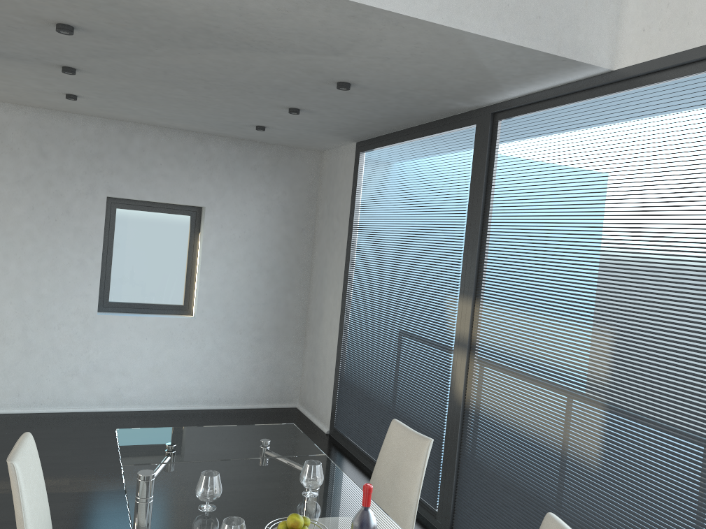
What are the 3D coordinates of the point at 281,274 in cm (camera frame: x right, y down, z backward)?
(-74, 10, -640)

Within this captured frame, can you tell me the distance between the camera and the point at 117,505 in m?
3.89

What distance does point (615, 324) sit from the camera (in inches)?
111

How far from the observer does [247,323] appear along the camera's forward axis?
629cm

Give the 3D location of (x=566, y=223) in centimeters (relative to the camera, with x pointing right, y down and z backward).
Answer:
(107, -21, -313)

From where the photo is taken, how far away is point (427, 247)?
4369 mm

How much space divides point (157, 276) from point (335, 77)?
134 inches

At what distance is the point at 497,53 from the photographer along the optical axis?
111 inches

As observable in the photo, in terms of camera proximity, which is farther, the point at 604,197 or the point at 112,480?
the point at 112,480

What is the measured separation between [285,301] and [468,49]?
13.3 ft

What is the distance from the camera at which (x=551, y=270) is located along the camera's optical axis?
3244 millimetres

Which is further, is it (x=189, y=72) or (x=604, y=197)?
(x=189, y=72)

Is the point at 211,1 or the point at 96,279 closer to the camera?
the point at 211,1

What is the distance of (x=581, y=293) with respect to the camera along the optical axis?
304 cm

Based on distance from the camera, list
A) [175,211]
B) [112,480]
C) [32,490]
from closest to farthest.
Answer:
[32,490]
[112,480]
[175,211]

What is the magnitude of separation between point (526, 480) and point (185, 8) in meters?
2.83

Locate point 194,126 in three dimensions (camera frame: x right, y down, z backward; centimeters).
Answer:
(-143, -125, -560)

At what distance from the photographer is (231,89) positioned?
4.02 meters

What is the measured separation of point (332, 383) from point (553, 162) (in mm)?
3240

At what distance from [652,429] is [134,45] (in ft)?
10.1

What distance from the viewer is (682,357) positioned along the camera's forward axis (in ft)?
8.15

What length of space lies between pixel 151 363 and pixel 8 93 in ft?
8.67

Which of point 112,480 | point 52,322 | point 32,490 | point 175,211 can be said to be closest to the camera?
point 32,490
